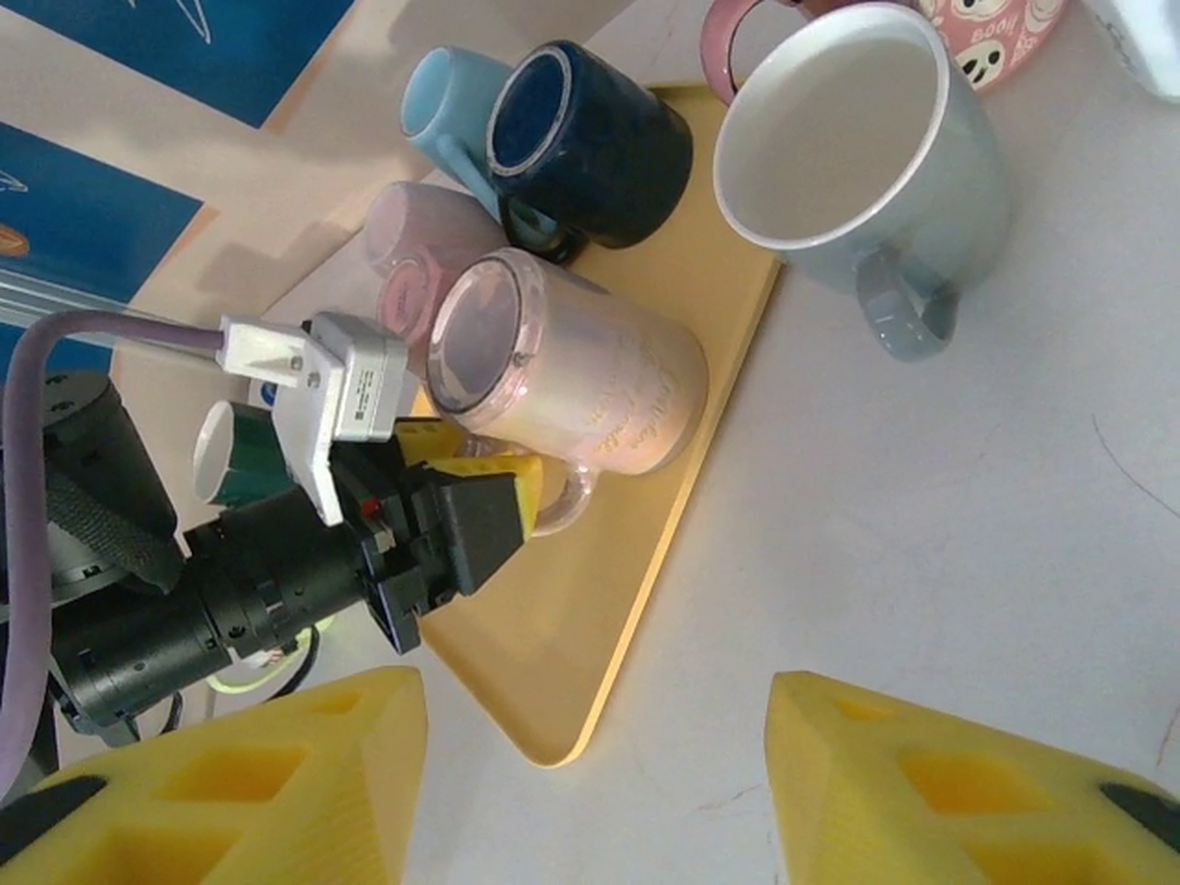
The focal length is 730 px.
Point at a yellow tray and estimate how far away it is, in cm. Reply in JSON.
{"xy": [539, 640], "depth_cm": 42.1}
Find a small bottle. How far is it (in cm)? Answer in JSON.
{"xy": [1140, 28], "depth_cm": 21.1}
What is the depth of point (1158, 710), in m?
0.222
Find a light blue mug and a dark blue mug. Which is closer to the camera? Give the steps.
Light blue mug: pixel (452, 87), depth ≈ 41.1 cm
Dark blue mug: pixel (587, 148), depth ≈ 36.7 cm
Compare the depths: 36.7 < 41.1
Answer: dark blue mug
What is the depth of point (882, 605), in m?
0.289
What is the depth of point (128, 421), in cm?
24.2
